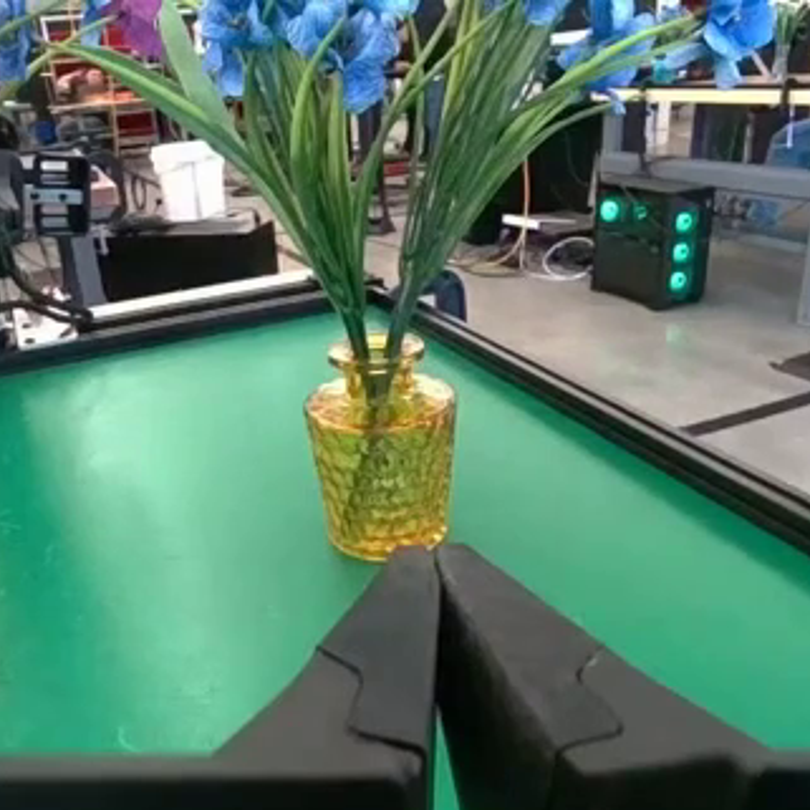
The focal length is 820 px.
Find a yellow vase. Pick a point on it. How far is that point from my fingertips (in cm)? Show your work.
Where the fingertips would meet: pixel (419, 588), depth ≈ 10.9 cm
Yellow vase: pixel (379, 415), depth ≈ 37.5 cm
Forward = object depth − fingertip depth = 37.5 − 10.9 = 26.6 cm
Right of the fingertips ≈ 0.8 cm
Down from the fingertips ≈ -3.4 cm
Distance = √(forward² + right² + down²) = √(26.6² + 0.8² + (-3.4)²) = 26.8 cm
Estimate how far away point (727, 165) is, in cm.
310.4
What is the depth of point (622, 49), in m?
0.286
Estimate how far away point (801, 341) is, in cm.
281.3
